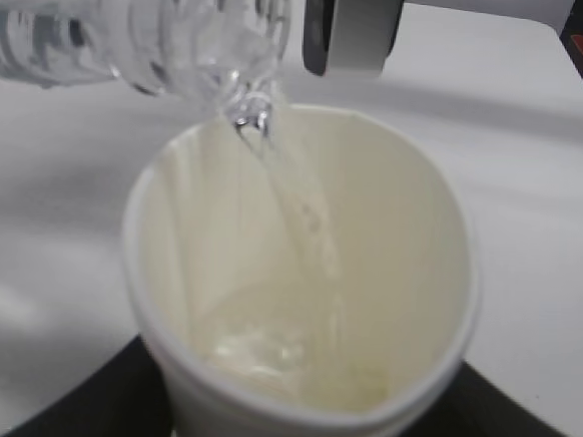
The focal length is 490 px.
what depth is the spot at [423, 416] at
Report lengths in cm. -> 8.9 centimeters.
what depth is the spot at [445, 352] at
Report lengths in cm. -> 8.8 centimeters.
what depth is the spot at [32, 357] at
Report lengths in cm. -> 18.9 centimeters.
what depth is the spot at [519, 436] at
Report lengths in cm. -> 7.4 centimeters.
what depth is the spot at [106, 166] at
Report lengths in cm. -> 28.8 centimeters.
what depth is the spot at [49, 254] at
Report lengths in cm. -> 23.1 centimeters.
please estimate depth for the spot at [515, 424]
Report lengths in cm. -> 7.8 centimeters from the camera.
